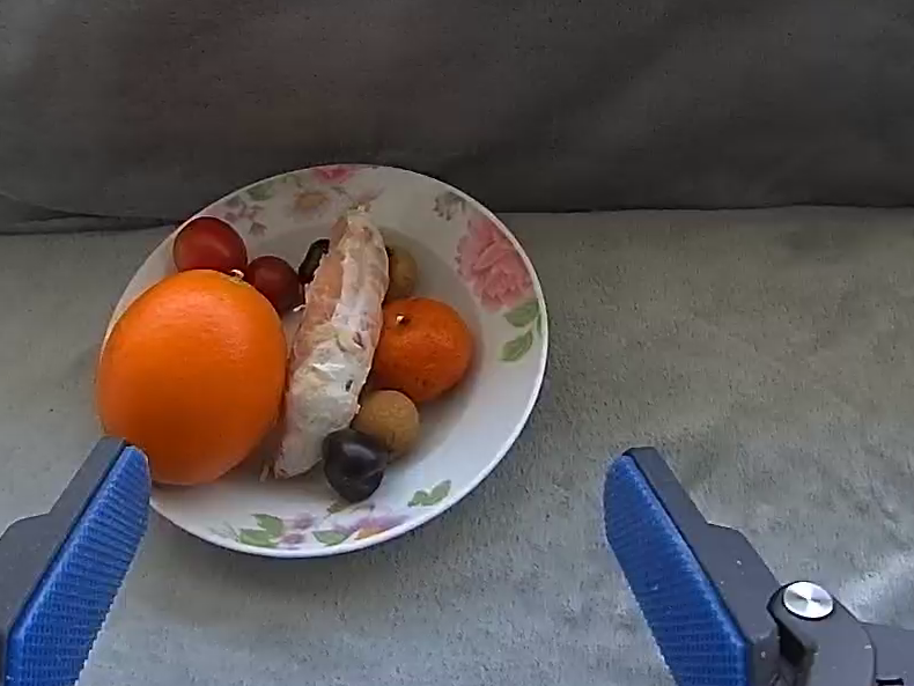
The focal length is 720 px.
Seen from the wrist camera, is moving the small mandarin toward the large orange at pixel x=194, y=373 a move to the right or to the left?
left
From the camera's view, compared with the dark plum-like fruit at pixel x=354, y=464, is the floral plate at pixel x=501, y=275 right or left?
right
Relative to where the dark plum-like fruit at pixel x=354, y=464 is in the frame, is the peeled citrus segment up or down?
up
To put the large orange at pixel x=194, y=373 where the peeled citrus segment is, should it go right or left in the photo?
right
